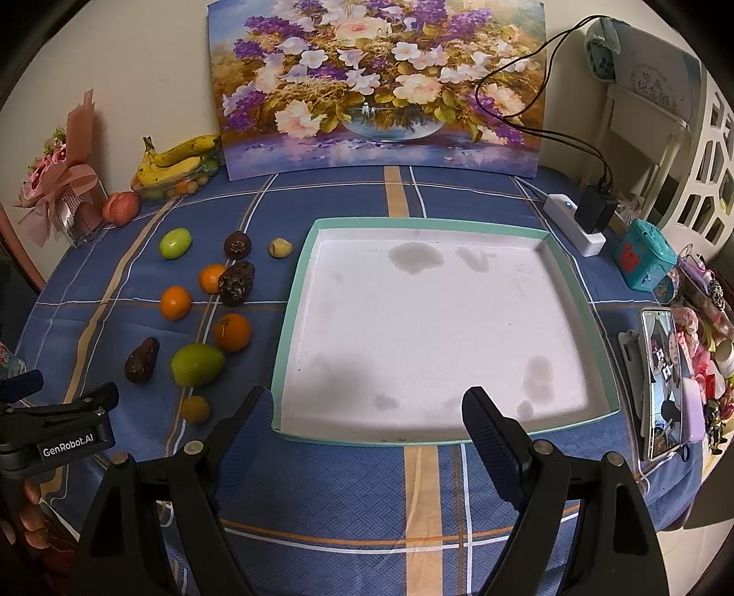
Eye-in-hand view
Q1. Q: distance between the spot at column 394, row 147 and the spot at column 581, row 434 in cm?
A1. 47.8

Q2. How do the spot at column 570, row 230 and the spot at column 353, row 518 compare, which is closer to the camera?
A2. spot at column 353, row 518

Q3. How far back from the lens is the spot at column 439, row 325 in cm?
A3. 25.0

Q4. what's the real distance the spot at column 353, row 518 to the spot at column 563, row 286
Answer in cm.
A4. 31.1

